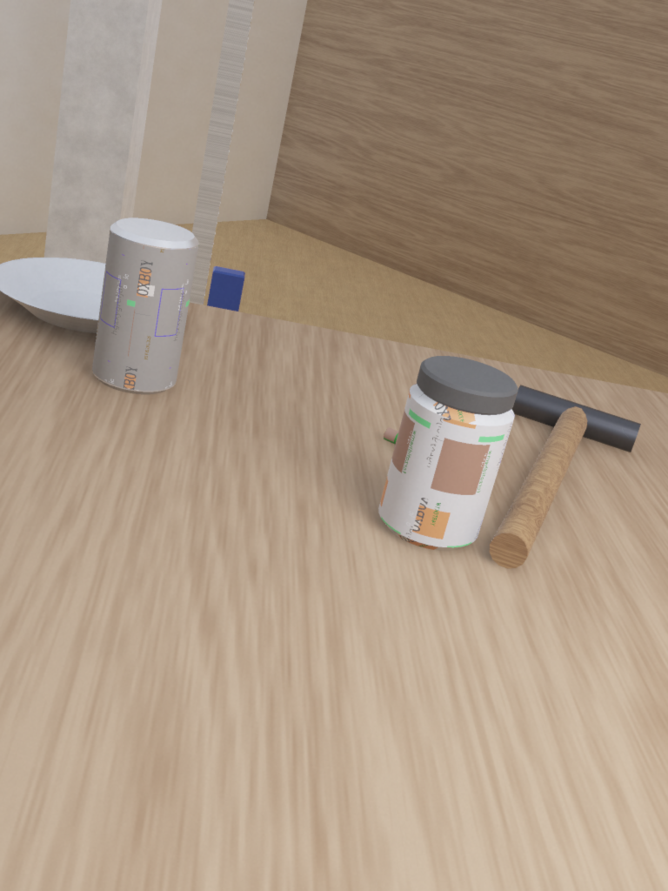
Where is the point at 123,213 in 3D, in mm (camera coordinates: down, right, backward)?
(-623, -564, -2808)

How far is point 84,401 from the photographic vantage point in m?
0.772

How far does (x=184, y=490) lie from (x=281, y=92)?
3899 mm

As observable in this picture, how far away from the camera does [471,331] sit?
3.633m

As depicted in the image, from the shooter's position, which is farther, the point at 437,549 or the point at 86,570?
the point at 437,549

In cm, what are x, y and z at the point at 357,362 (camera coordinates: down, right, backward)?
(-7.8, 2.3, -98.4)

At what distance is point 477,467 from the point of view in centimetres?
65.1

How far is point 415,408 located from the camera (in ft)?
2.139

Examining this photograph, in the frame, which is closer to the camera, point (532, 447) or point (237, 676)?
point (237, 676)

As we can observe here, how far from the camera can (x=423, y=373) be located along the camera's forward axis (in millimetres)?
650

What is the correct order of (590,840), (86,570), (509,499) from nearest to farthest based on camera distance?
(590,840)
(86,570)
(509,499)

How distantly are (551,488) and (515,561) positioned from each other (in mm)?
101

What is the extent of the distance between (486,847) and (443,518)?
250mm

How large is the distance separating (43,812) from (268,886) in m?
0.093

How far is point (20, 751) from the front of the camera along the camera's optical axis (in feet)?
1.438

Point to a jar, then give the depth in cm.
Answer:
(448, 452), 64.4 cm

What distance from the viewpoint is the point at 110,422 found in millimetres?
749

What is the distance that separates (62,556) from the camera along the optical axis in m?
0.578
